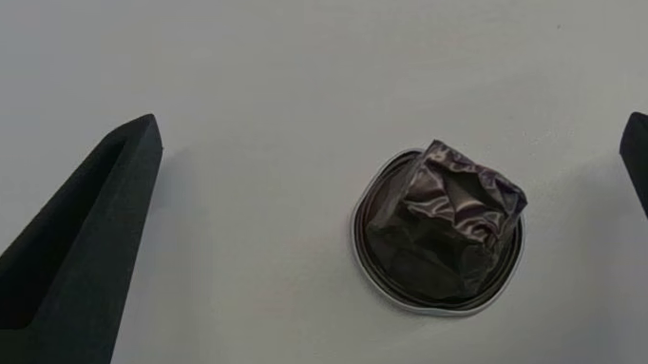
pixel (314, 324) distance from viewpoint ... 4.9 in
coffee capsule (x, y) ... (440, 227)
